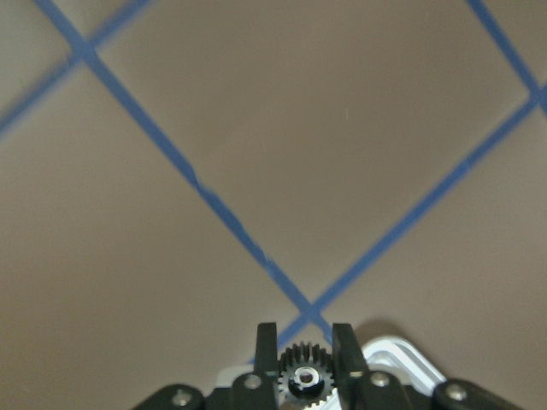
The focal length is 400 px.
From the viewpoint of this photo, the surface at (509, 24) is 292 mm away.
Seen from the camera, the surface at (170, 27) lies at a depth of 272 mm.
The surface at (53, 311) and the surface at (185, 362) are 101 mm apart.
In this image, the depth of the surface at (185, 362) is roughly 291 mm.
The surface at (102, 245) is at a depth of 280 mm.
